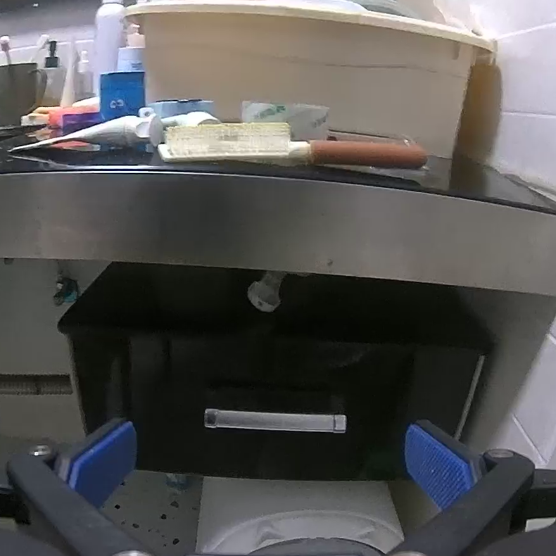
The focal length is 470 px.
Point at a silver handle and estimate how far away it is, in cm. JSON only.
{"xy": [275, 420], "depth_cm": 47.6}
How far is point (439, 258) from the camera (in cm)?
35.5
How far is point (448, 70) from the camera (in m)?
0.47
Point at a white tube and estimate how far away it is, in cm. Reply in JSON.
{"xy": [110, 132], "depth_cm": 37.7}
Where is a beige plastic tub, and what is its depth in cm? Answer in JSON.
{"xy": [306, 65], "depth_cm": 47.4}
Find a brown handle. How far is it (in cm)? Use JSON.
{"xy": [368, 154], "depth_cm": 36.1}
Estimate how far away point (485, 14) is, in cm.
48.8
